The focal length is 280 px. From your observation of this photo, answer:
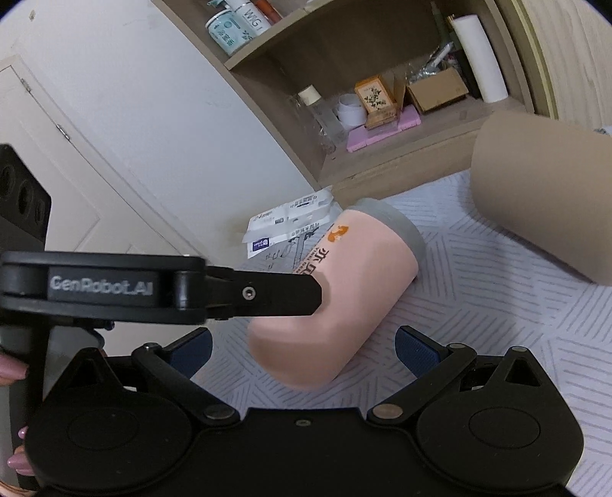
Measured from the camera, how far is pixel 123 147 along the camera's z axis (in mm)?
955

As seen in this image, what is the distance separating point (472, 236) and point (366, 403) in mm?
128

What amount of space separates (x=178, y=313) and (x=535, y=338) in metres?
0.159

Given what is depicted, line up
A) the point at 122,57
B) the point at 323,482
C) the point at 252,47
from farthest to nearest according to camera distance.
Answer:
the point at 122,57 > the point at 252,47 > the point at 323,482

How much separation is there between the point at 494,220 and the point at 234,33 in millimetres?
501

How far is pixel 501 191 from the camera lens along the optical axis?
120 mm

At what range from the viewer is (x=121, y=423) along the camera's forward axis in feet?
0.146

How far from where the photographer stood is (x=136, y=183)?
1074 mm

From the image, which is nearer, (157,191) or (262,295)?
(262,295)

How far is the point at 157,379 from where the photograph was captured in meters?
0.064

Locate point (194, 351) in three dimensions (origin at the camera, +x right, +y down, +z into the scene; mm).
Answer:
(-44, 36, 108)

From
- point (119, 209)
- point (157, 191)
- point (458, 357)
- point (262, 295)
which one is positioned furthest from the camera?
point (157, 191)

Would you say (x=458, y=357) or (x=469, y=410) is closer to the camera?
(x=469, y=410)

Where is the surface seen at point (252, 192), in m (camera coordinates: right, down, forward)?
(-0.193, -0.279, 1.068)

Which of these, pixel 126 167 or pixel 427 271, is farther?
pixel 126 167

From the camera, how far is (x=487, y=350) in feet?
0.397

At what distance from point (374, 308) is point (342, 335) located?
0.076ft

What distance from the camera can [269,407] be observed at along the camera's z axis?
0.591 feet

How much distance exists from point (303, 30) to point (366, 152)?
378 millimetres

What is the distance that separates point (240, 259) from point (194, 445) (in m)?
1.359

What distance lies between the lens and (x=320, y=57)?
58.5 cm

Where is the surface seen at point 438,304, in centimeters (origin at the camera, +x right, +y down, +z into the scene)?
(8.2, 2.4, 15.8)

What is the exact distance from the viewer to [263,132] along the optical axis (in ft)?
2.849
